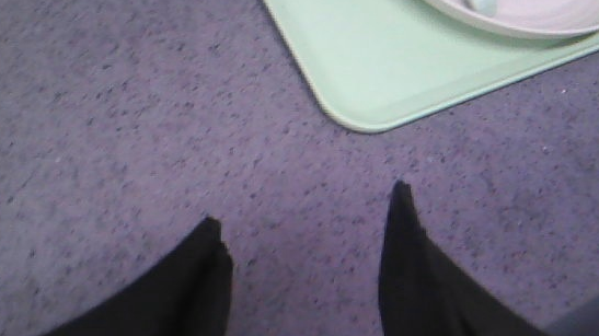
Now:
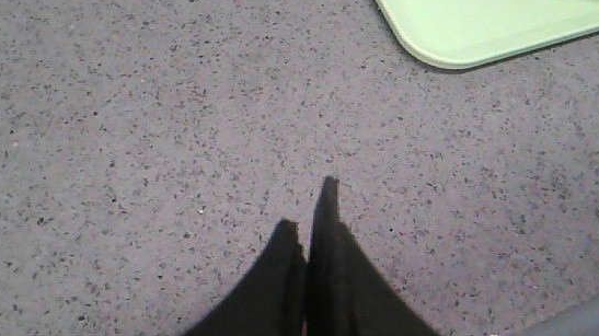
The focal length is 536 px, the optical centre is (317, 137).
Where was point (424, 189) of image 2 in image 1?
[347, 257]
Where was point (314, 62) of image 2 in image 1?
[237, 129]
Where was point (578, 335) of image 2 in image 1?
out of view
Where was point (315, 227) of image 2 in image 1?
on the gripper
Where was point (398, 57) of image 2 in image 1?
[319, 119]
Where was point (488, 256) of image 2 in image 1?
hidden
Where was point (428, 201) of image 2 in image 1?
[351, 269]
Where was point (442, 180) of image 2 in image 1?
[365, 245]
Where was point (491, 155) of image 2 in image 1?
hidden
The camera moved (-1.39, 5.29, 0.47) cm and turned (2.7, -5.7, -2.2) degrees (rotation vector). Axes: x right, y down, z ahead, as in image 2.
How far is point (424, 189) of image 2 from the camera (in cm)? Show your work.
In image 1: (347, 257)
Lens distortion: small
Corrected for the turn = (347, 257) rotated by (-2.7, 5.7, 2.2) degrees = (396, 287)
Disparity in y = 287 − 189 = 98 px
Pixels from centre = 287 − 137 = 150 px
Depth = (focal length × move down − pixels from centre × move ahead) / disparity = (536 × 5.29 − 150 × 0.47) / 98 = (2835.44 − 70.5) / 98 = 2764.94 / 98 = 28.2 cm
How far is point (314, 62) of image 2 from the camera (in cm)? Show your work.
In image 1: (237, 129)
Lens distortion: small
Corrected for the turn = (237, 129) rotated by (-2.7, 5.7, 2.2) degrees = (291, 152)
Disparity in y = 152 − 62 = 90 px
Pixels from centre = 152 − 137 = 15 px
Depth = (focal length × move down − pixels from centre × move ahead) / disparity = (536 × 5.29 − 15 × 0.47) / 90 = (2835.44 − 7.05) / 90 = 2828.39 / 90 = 31.4 cm
